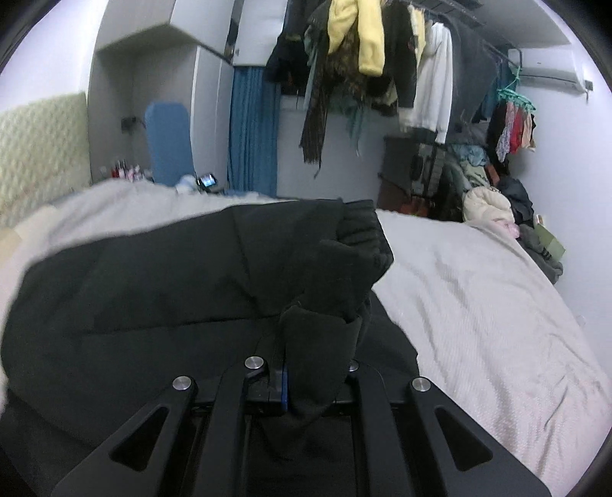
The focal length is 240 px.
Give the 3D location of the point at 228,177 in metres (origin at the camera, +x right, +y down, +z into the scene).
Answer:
(-0.636, -0.698, 1.913)

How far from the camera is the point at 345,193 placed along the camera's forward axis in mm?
2147

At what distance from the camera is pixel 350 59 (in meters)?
0.756

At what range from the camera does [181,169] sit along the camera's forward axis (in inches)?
39.15

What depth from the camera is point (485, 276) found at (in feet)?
1.500

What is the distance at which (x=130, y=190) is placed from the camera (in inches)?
25.83

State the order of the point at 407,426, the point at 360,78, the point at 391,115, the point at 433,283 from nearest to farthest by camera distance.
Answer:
the point at 407,426, the point at 433,283, the point at 360,78, the point at 391,115

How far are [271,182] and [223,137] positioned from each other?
0.604 m

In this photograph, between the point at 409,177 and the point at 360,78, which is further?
the point at 409,177

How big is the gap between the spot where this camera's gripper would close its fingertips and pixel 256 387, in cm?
6.2

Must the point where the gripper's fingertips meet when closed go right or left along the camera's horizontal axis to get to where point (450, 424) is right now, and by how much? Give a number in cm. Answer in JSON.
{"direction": "right", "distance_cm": 4.5}

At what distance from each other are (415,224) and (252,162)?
5.154 feet

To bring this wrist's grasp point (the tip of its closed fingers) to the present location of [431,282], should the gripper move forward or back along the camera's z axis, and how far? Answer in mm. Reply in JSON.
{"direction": "forward", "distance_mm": 287}

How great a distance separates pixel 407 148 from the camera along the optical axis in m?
1.497

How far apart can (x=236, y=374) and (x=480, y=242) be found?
2.817 feet

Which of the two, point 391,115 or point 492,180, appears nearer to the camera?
point 492,180

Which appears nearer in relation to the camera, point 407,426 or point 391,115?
point 407,426

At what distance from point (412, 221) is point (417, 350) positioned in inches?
20.29

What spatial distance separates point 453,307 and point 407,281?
0.345 ft

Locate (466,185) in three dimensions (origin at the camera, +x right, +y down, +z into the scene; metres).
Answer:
(1.240, -0.537, 1.376)

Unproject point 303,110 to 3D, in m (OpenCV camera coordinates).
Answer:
(0.021, -1.227, 1.690)

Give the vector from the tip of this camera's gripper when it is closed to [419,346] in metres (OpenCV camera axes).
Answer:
(0.171, 0.094, 0.157)

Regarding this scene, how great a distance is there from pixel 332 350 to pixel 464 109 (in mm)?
1506

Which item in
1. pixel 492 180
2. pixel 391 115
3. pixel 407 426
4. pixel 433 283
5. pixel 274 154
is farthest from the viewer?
pixel 274 154

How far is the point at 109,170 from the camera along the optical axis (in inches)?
35.93

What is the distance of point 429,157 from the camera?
4.492 ft

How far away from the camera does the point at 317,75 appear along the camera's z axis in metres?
0.989
